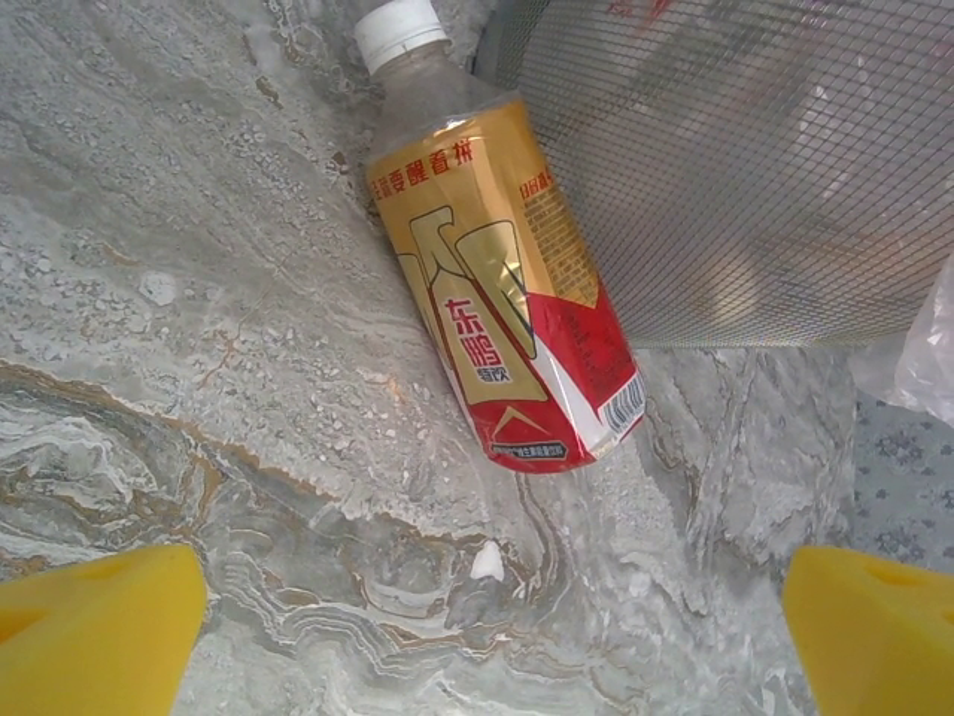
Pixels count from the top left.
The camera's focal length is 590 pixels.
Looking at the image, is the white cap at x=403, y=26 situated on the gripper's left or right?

left

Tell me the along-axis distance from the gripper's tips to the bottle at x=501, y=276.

13.2 cm

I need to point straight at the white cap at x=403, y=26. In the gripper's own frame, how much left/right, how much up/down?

left by 3.1 cm and up by 8.9 cm

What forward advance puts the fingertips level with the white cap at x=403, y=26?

15.7 cm

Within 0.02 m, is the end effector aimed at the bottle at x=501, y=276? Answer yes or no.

yes

